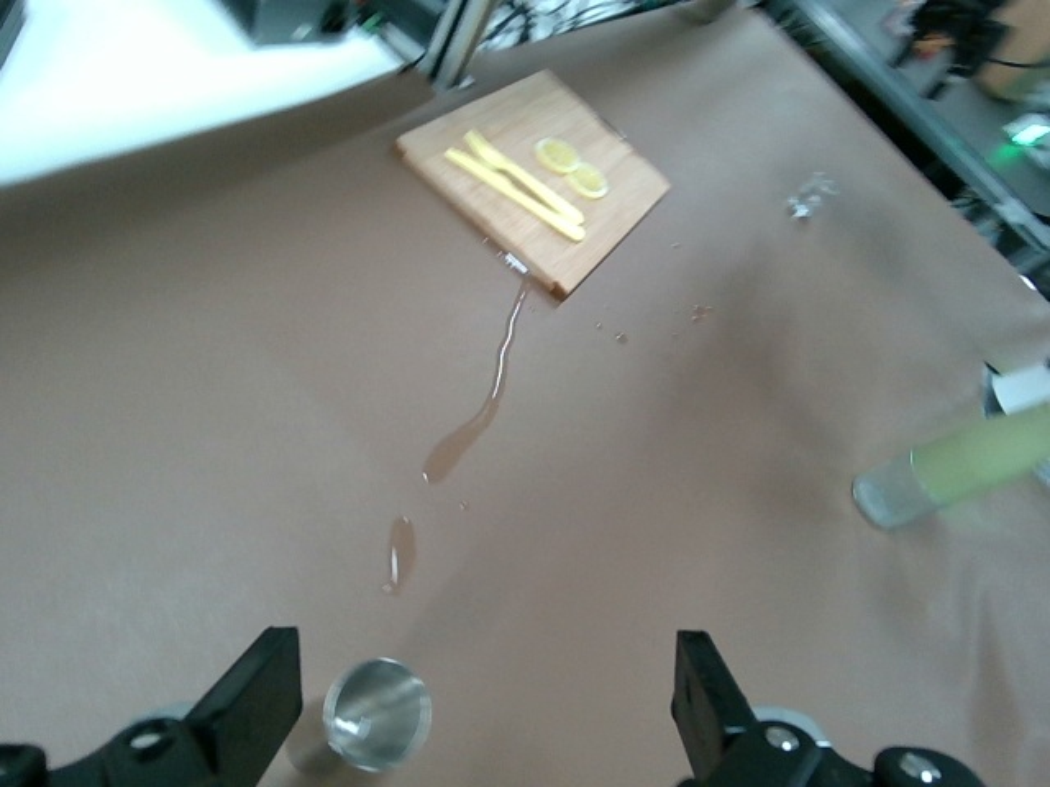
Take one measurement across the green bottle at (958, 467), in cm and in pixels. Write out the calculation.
Real span ≈ 6.6 cm
Endpoints: (945, 436), (970, 495)
Span in pixels = √((970 - 945)² + (495 - 436)²) = 64 px
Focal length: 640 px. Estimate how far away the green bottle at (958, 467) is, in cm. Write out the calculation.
Depth = focal length × real span / span in pixels = 640 × 6.6 / 64 = 66.0 cm
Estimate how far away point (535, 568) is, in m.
0.51
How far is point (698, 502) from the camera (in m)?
0.63
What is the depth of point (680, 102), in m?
1.06
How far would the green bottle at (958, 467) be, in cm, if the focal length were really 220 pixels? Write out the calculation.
Depth = focal length × real span / span in pixels = 220 × 6.6 / 64 = 22.7 cm
